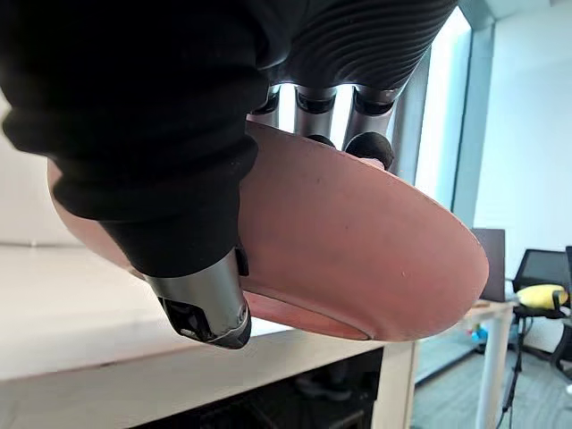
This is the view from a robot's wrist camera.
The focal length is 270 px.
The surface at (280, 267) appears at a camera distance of 8 cm.
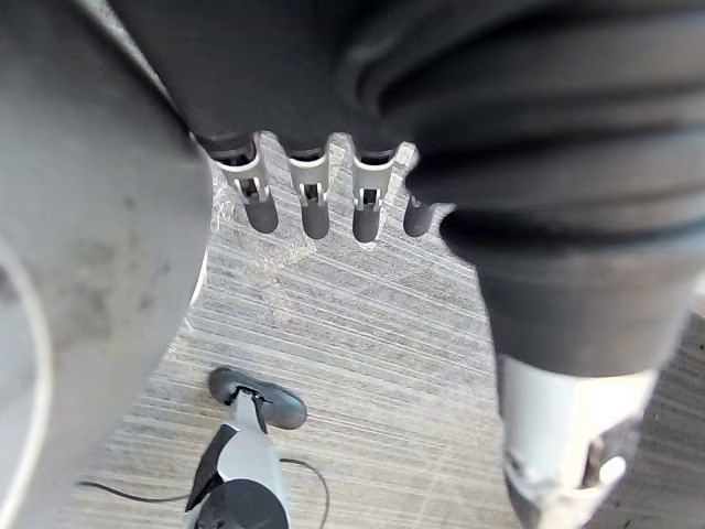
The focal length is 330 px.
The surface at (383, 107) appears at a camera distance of 6 cm.
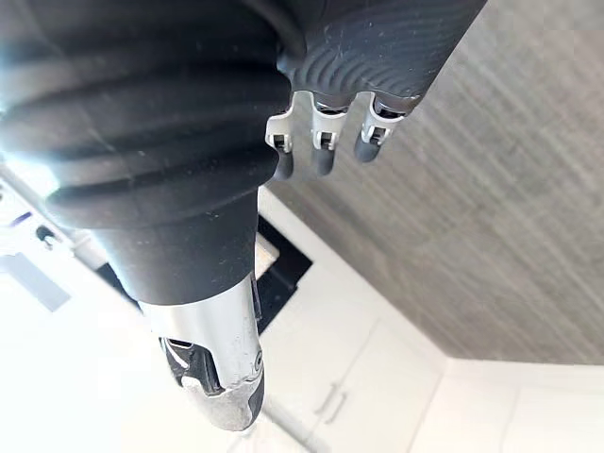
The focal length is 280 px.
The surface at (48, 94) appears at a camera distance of 4 cm.
